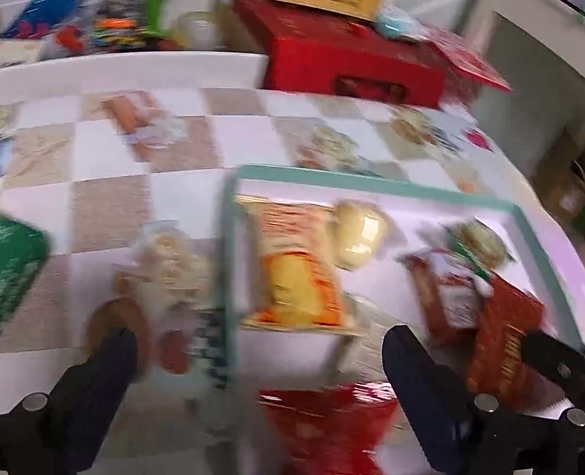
(1) delta depth the surface at (158, 87) vs the surface at (191, 172)?
(a) 3.2 centimeters (b) 13.5 centimeters (c) 27.7 centimeters (d) 6.6 centimeters
Solution: (d)
(2) what depth is the crinkled red packet located at (326, 446) at
(a) 28.1 centimeters (b) 19.0 centimeters (c) 8.8 centimeters (d) 12.9 centimeters
Solution: (d)
(3) is the surface at (286, 4) further away than 30 centimeters from cam
(a) Yes (b) No
Solution: (a)
(4) Depth to the surface at (451, 420), please.
(a) 10.0 centimeters (b) 4.9 centimeters (c) 14.3 centimeters (d) 7.0 centimeters
Solution: (d)
(5) Is the surface at (345, 53) set back farther from the camera than the surface at (198, 259)?
(a) Yes (b) No
Solution: (a)
